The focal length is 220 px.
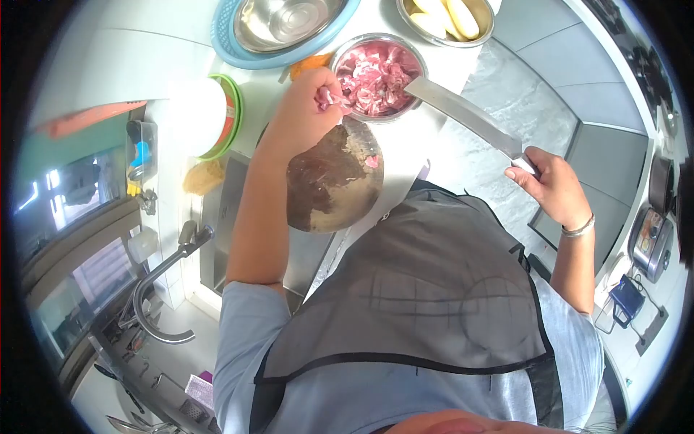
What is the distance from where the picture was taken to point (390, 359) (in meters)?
0.127

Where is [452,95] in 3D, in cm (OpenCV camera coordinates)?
(13.8, -16.9, 26.3)

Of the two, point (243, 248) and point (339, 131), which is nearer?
point (243, 248)

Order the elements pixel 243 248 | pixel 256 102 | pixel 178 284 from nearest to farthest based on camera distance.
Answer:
pixel 243 248
pixel 256 102
pixel 178 284

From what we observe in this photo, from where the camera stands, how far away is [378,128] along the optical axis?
114.2cm

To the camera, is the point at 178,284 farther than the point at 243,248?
Yes

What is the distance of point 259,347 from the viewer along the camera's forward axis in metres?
0.197

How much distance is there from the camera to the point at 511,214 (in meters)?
1.241

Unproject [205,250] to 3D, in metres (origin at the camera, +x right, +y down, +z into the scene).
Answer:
(-0.564, 0.136, 0.688)

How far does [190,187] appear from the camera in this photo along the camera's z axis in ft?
1.609

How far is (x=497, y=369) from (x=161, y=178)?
0.732 metres

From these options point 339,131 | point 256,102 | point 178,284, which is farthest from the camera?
point 178,284

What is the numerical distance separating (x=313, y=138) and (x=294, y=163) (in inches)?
8.92

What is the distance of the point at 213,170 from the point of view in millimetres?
482

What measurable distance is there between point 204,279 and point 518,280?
3.187ft

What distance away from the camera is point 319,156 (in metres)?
0.449

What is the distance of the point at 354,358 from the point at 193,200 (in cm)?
70.3

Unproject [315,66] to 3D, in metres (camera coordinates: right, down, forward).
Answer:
(-0.084, -0.307, 0.383)

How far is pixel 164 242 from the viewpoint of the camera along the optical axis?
1.690 feet

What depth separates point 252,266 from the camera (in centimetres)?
28.4

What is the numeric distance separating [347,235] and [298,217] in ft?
0.432

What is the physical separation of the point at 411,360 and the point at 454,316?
6.4 cm
